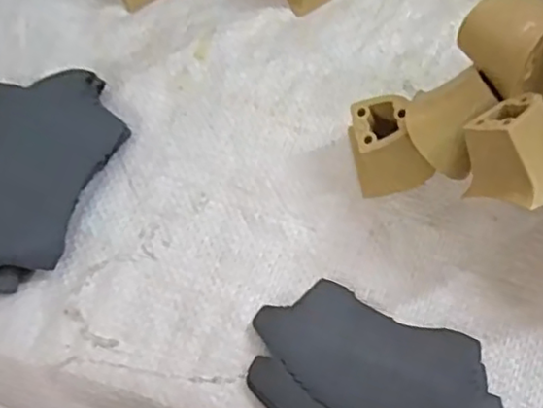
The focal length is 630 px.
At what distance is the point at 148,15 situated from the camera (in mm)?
418

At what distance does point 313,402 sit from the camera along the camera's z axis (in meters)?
0.283

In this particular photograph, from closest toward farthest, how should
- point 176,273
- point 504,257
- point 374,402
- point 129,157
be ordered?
point 374,402
point 504,257
point 176,273
point 129,157

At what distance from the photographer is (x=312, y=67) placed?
376mm

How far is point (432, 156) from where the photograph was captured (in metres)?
0.292

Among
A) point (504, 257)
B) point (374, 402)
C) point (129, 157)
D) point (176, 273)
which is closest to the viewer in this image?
point (374, 402)

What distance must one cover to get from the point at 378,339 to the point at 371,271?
0.039 metres

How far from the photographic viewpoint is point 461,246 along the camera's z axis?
1.020ft

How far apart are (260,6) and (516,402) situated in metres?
0.273

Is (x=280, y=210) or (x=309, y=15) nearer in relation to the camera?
(x=280, y=210)

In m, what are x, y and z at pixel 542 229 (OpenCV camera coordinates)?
(0.138, 0.012, 0.305)

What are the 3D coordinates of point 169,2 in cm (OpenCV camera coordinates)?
(-5.5, -11.7, 41.9)

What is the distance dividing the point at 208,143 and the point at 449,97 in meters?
0.138

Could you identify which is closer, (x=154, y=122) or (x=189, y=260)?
(x=189, y=260)

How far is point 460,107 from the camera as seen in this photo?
0.287m

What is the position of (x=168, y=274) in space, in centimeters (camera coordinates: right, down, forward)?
(-5.0, 3.7, 33.6)

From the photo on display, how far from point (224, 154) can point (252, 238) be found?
52 millimetres

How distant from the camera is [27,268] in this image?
1.119 feet

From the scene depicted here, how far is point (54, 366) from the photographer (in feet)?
1.074

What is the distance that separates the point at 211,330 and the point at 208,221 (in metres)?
0.060

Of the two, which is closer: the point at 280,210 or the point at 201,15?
the point at 280,210

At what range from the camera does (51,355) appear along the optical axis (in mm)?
330

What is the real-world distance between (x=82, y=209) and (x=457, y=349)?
0.208 metres
